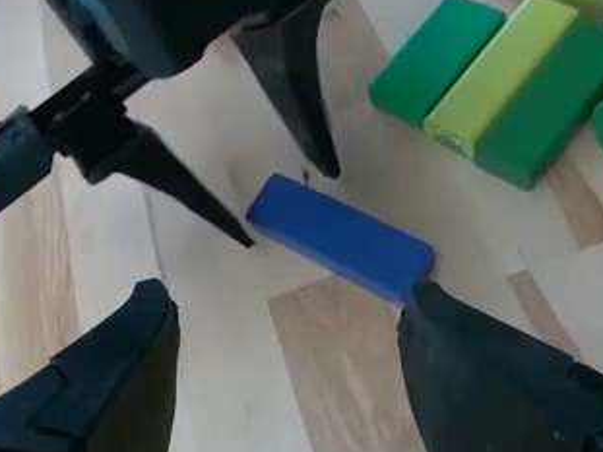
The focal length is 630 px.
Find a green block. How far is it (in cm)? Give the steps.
Position in the image: (410, 86)
Edge pixels: (390, 113), (478, 2)
Apparent span = √((478 - 390)² + (113 - 2)²) = 142 px
Actual span ≈ 6.4 cm
Depth = focal length · actual span / apparent span = 630 · 6.4 / 142 = 28.4 cm
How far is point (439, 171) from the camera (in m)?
0.262
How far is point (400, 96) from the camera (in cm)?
27.0
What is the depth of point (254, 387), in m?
0.248
